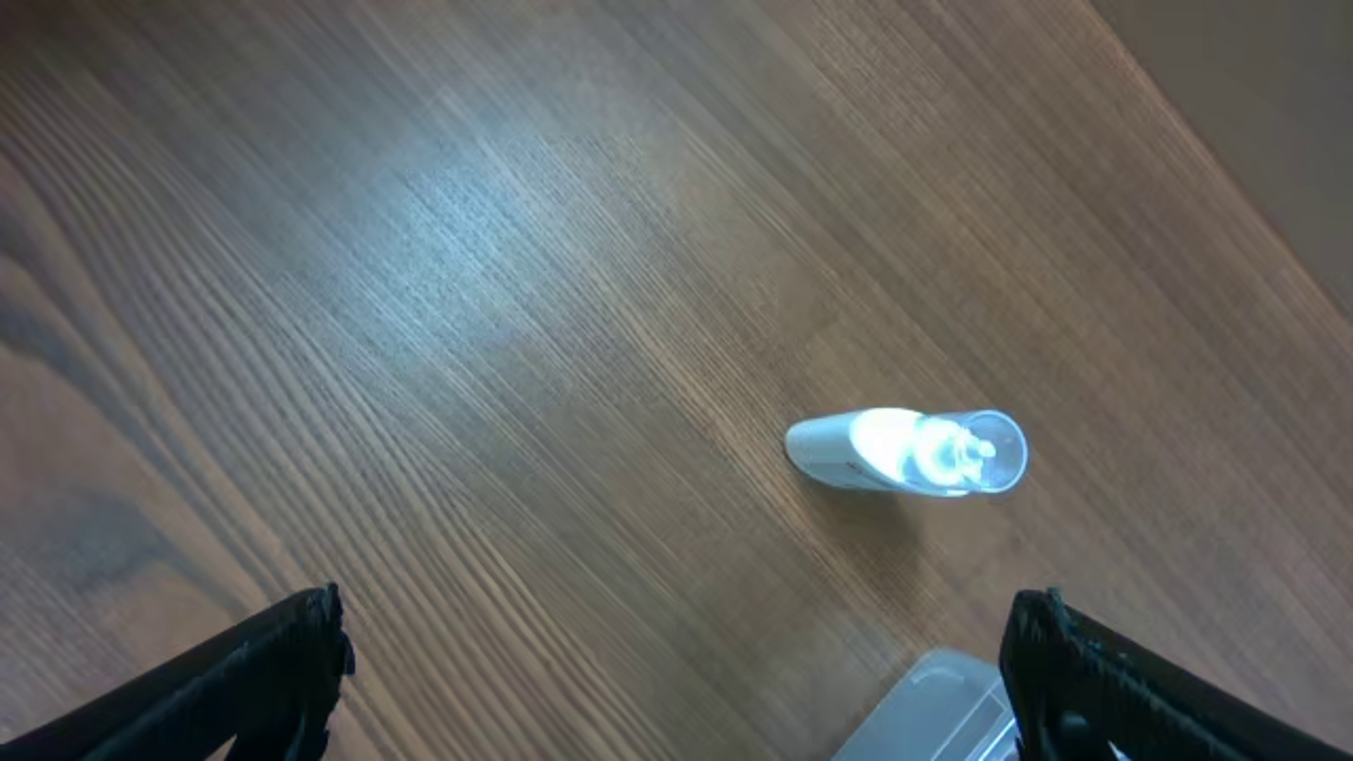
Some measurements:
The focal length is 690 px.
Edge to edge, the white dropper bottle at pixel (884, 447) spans 0.032 meters.
